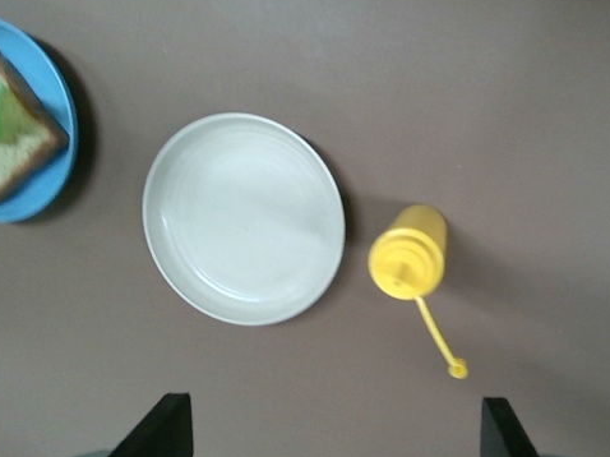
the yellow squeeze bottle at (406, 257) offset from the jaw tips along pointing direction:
14.2 cm
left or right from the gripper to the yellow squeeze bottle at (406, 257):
Right
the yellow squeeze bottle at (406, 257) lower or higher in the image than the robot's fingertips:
Higher
